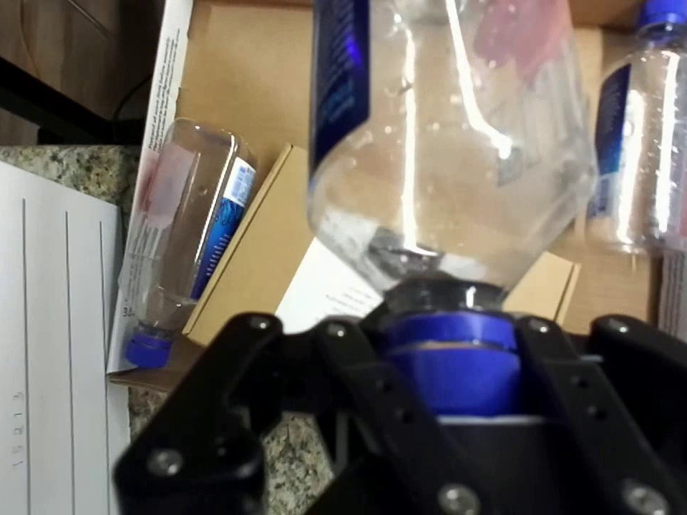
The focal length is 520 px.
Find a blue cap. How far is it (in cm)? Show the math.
Location: (147, 347)
Endpoints: (126, 345), (168, 356)
Apparent size = sqrt((168 - 126)^2 + (356 - 345)^2) = 43 px
Physical size ≈ 3.0 cm
Distance = focal length * physical size / apparent size = 520 * 3.0 / 43 = 36.3 cm
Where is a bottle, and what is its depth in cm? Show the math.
Location: (201, 183)
Endpoints: (129, 360), (223, 130)
Apparent size = sqrt((223 - 129)^2 + (360 - 130)^2) = 248 px
Physical size ≈ 18.0 cm
Distance = focal length * physical size / apparent size = 520 * 18.0 / 248 = 37.7 cm
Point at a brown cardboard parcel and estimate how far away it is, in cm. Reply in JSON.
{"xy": [245, 86], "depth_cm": 43.2}
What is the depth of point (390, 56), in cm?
13.1
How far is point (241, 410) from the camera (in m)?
0.099
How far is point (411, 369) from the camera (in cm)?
10.9
